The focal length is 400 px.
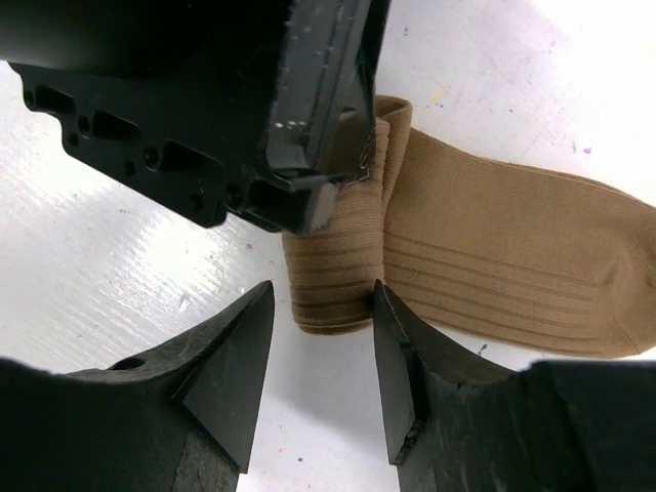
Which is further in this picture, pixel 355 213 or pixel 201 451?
pixel 355 213

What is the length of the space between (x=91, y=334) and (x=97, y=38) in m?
0.159

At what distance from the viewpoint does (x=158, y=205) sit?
6.81 inches

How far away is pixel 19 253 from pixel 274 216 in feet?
0.526

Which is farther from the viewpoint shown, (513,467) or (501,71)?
(501,71)

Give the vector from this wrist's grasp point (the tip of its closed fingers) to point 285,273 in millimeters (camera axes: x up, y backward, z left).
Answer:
(6, -29, 17)

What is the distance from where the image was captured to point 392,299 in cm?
12.4

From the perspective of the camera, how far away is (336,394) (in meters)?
0.183

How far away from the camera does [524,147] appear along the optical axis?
182 millimetres

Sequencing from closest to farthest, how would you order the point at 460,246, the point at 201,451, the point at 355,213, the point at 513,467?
the point at 513,467
the point at 201,451
the point at 355,213
the point at 460,246

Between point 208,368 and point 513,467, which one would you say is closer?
point 513,467

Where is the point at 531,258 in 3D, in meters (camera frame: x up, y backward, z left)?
(-0.007, -0.179, -0.087)

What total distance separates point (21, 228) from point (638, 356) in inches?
11.07

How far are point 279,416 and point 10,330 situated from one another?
122 millimetres

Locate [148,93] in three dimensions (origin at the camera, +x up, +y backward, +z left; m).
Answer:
(0.025, -0.067, 0.032)

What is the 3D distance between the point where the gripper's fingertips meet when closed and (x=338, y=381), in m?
0.055

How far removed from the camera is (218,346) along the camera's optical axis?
8.6cm

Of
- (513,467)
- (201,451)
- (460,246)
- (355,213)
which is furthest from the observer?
(460,246)

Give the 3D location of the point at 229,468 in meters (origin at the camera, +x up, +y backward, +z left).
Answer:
(-0.051, -0.091, 0.024)

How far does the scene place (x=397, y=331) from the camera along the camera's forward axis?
9.7 cm

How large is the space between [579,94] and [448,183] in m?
0.075

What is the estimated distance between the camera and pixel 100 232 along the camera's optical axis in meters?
0.172

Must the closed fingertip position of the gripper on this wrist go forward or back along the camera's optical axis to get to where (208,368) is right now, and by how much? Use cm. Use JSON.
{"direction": "back", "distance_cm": 7.3}

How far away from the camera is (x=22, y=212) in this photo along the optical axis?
6.67 inches

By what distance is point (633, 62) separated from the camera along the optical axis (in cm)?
18.2

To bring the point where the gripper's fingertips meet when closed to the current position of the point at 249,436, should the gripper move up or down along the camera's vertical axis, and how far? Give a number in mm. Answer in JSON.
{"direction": "down", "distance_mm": 35}

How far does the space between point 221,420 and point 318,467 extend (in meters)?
0.120
